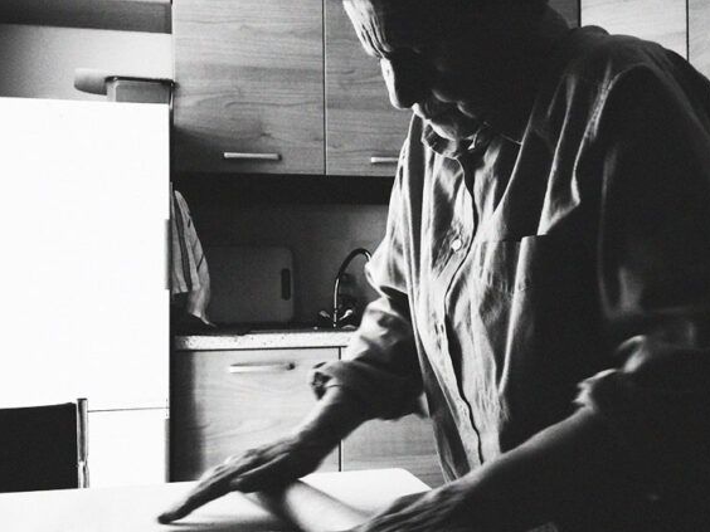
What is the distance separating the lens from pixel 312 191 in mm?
3248

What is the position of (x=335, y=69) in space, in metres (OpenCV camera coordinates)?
(-0.06, -0.63, 3.05)

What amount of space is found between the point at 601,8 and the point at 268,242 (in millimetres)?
1372

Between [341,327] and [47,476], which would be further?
[341,327]

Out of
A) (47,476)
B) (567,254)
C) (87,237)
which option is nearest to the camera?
(567,254)

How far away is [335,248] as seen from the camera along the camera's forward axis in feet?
11.0

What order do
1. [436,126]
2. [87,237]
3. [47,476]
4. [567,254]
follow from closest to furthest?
[567,254]
[436,126]
[47,476]
[87,237]

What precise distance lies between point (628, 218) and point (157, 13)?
2644 mm

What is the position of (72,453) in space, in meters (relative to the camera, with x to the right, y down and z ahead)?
(-0.53, 0.36, 1.81)

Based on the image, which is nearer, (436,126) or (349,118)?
(436,126)

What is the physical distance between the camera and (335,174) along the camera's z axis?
3024 millimetres

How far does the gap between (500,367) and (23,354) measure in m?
2.00

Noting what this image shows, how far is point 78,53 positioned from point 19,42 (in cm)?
18

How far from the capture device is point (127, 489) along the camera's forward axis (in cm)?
112

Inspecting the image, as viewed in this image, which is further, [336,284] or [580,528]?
[336,284]

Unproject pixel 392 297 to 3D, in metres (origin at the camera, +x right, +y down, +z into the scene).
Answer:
(0.04, 0.04, 1.11)

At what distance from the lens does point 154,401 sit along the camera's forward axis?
2602mm

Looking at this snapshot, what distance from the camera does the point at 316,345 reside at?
9.15 feet

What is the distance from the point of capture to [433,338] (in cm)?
93

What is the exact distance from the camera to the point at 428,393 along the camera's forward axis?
3.34ft

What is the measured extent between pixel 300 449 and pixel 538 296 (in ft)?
1.03

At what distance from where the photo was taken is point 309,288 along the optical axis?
3328 mm

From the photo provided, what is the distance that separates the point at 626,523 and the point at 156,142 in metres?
2.12
